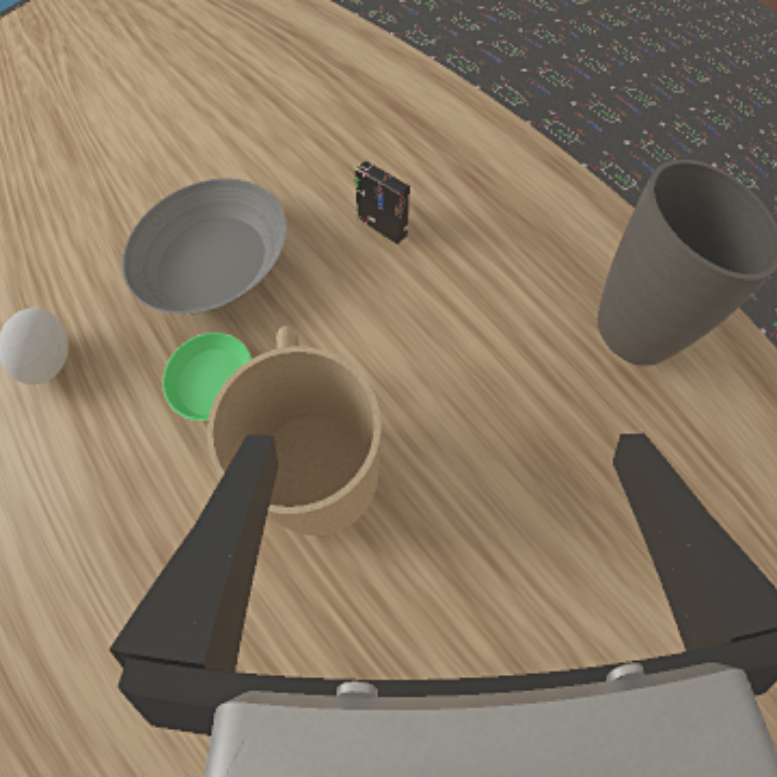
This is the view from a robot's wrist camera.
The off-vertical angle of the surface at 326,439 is 90 deg.
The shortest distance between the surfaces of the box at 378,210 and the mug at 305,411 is 12.6cm.
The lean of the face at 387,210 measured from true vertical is 0 deg.
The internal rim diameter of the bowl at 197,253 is 12.6cm.
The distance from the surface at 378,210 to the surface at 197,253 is 14.6cm.
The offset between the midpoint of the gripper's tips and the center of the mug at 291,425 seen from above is 7.9cm.
